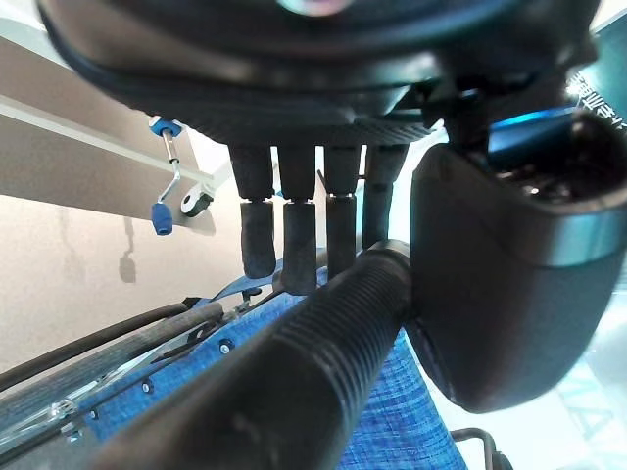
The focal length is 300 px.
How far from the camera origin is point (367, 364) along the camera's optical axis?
0.06 metres

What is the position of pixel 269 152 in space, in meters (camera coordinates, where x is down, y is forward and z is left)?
(-0.040, 0.128, 0.026)

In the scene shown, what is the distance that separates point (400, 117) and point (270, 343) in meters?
0.06

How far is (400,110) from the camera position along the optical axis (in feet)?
0.21

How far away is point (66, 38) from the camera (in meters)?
0.04

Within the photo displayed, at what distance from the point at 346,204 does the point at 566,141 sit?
0.304 feet

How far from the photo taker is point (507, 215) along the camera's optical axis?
0.05m

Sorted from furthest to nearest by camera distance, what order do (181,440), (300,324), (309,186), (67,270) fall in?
1. (67,270)
2. (309,186)
3. (300,324)
4. (181,440)

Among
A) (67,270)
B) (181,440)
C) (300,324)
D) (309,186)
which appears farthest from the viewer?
(67,270)

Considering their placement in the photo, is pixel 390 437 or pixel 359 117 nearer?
pixel 359 117

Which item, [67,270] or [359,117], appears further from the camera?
[67,270]

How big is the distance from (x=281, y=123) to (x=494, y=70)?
0.04m

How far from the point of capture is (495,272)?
5.1 centimetres

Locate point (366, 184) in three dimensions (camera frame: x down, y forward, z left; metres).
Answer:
(-0.028, 0.139, -0.017)

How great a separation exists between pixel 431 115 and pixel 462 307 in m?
0.04

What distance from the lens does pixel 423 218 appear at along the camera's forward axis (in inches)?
2.57

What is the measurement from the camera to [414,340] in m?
0.08

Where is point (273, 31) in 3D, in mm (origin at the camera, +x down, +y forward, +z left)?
(-29, 40, 8)

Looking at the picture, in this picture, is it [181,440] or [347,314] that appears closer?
[181,440]

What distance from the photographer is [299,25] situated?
0.04 meters

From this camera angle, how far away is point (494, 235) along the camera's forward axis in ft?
0.16

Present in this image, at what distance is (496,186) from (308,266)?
0.315 ft
